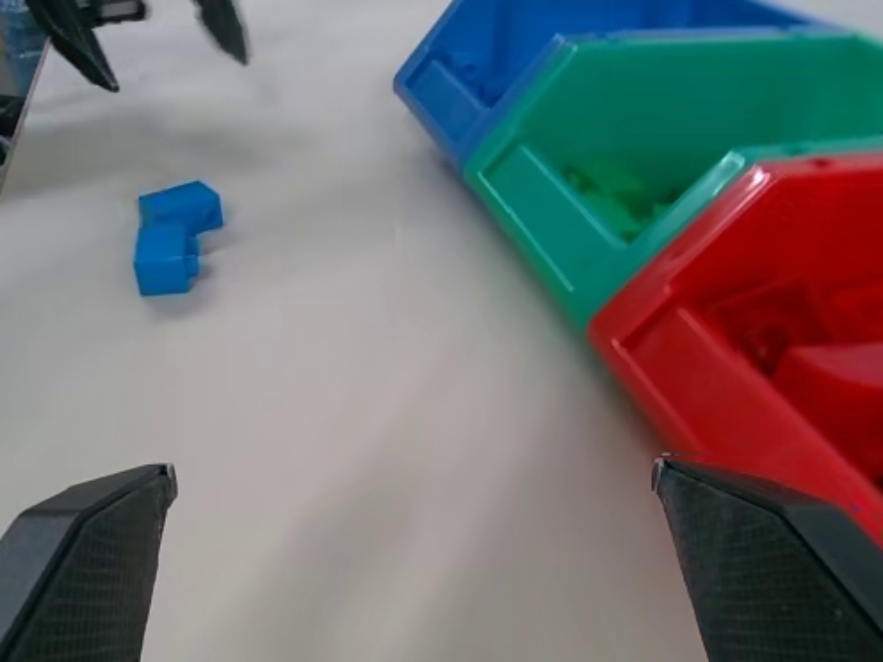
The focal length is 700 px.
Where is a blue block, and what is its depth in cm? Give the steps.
Position in the image: (191, 205)
Opposite edges: (140, 219), (219, 203)
Apparent size = sqrt((219 - 140)^2 + (219 - 203)^2) = 81 px
True size ≈ 3.4 cm
Depth = focal length * true size / apparent size = 700 * 3.4 / 81 = 29.4 cm
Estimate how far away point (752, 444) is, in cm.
17.1
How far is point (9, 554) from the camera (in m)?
0.068
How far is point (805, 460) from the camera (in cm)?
15.9
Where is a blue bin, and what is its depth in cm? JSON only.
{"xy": [469, 93], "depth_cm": 31.6}
